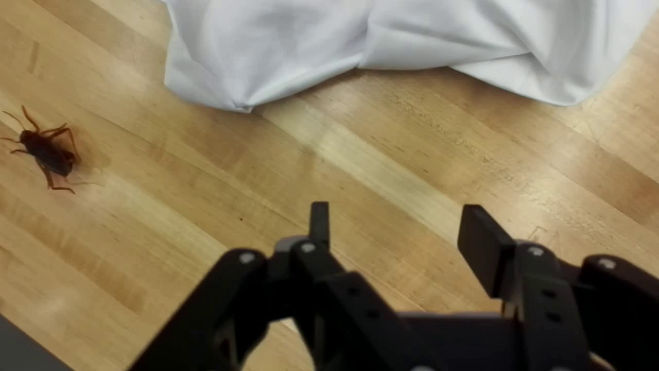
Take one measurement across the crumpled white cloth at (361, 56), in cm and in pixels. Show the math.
True size ≈ 26.8 cm
Edges: (167, 56), (626, 56)
Size in pixels = 626 − 167 = 459 px
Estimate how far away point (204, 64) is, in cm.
25.0
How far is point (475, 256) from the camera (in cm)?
15.1
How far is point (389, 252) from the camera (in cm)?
28.0
